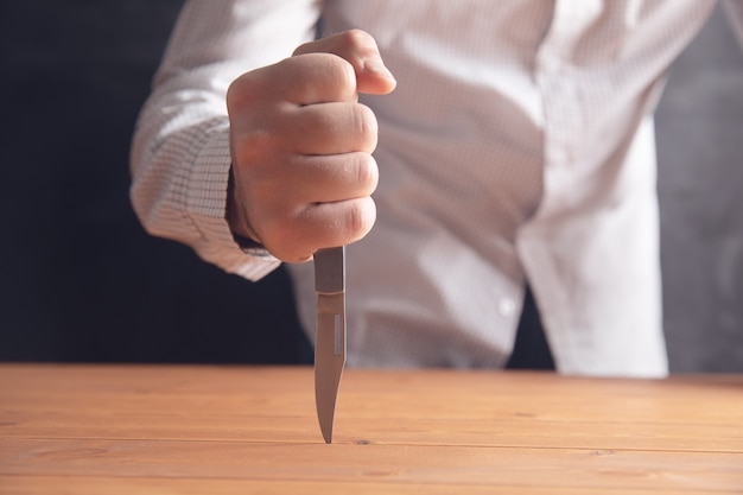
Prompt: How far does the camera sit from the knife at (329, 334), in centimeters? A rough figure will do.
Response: Around 58 cm

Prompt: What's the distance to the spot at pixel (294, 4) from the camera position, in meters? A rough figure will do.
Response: Around 0.86 m

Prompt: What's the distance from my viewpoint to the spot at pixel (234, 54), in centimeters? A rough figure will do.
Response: Around 83 cm

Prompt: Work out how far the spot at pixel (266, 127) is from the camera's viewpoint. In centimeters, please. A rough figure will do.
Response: Around 58 cm

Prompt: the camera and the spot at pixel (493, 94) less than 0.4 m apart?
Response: No

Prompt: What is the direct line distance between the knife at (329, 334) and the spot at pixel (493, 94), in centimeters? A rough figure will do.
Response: Around 33 cm

